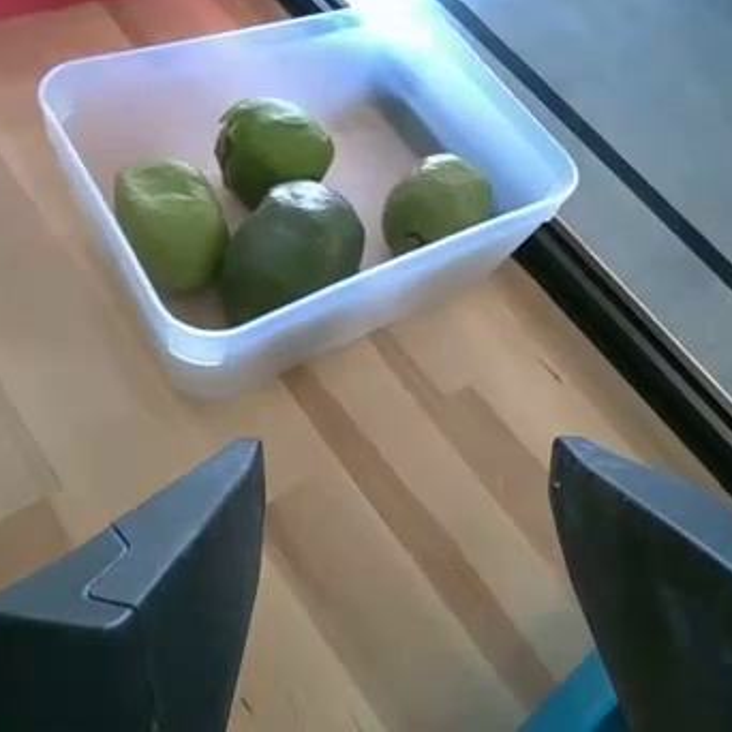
From the wrist camera's view, which side of the green lime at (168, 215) faces away from the gripper: right or left? Answer: left
Which of the gripper's sides, right or left, faces the green lime from the wrist camera's view? Answer: left
